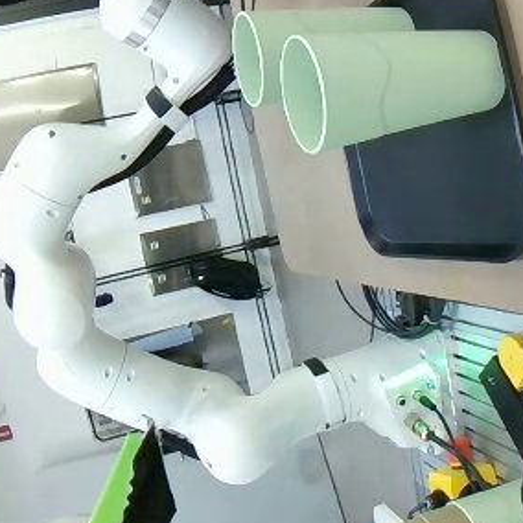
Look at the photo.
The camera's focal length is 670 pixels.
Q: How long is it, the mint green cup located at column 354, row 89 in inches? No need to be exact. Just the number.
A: 7
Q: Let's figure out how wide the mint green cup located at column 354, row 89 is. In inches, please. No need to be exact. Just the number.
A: 3
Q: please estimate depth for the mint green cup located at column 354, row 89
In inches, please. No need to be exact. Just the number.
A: 17
